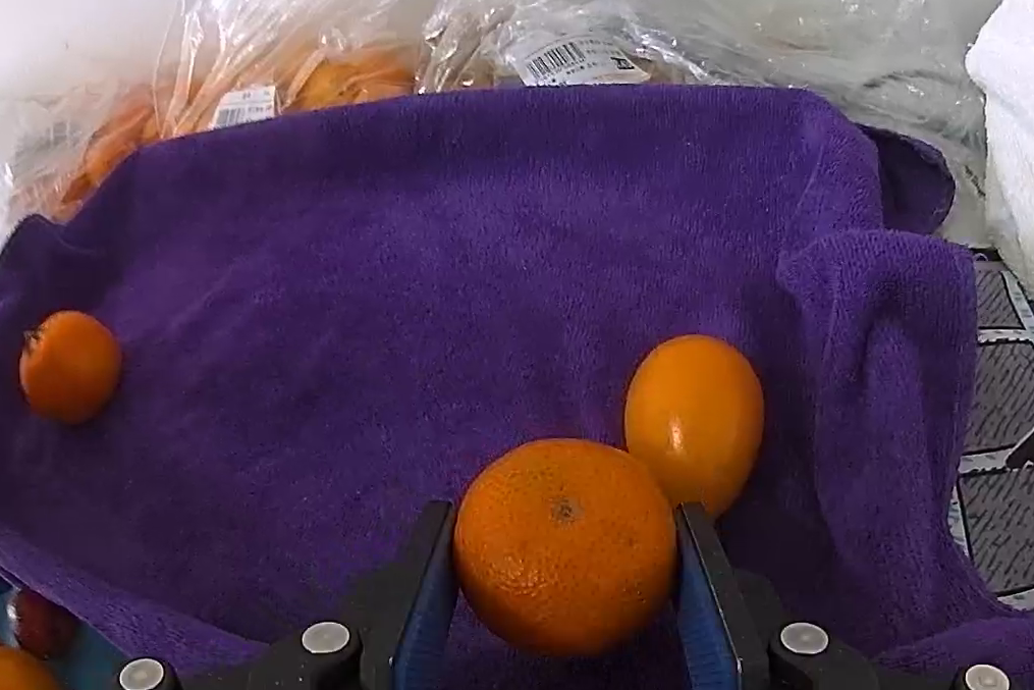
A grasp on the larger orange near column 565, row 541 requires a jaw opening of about 4 cm.
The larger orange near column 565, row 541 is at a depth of 10 cm.
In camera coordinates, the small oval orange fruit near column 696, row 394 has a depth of 13 cm.
